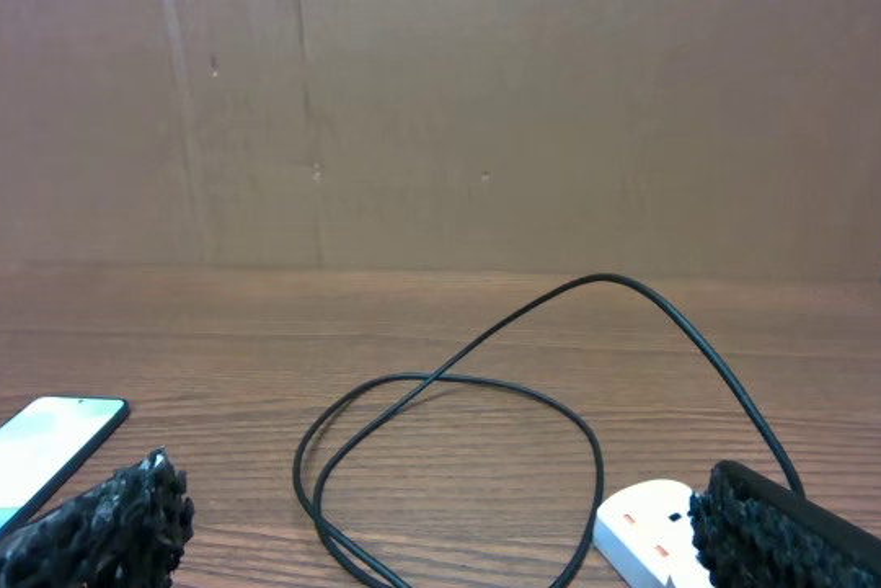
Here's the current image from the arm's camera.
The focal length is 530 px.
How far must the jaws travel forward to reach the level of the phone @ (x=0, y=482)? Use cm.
17.1
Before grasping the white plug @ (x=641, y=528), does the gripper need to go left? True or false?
false
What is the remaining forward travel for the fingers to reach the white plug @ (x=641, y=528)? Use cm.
12.9
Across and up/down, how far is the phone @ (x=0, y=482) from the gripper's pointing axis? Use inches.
11.0 to the left and 6.7 down
